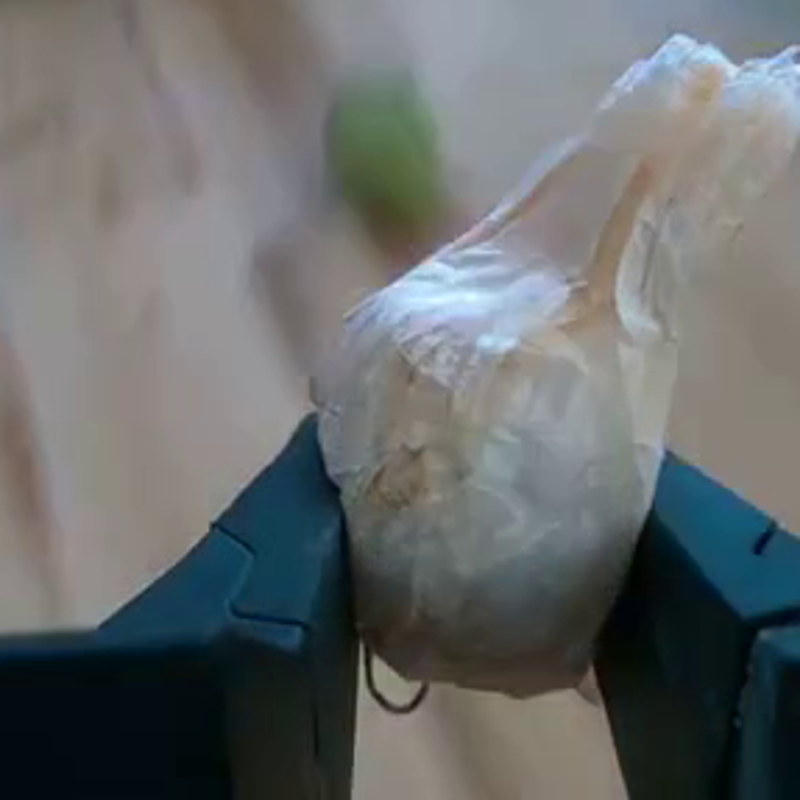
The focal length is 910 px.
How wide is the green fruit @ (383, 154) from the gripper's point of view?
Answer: 3.9cm
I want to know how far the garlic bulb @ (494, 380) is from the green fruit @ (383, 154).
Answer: 24.9cm
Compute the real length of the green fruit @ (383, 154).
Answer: 5.6cm
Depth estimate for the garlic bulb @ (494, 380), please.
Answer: 7.8cm
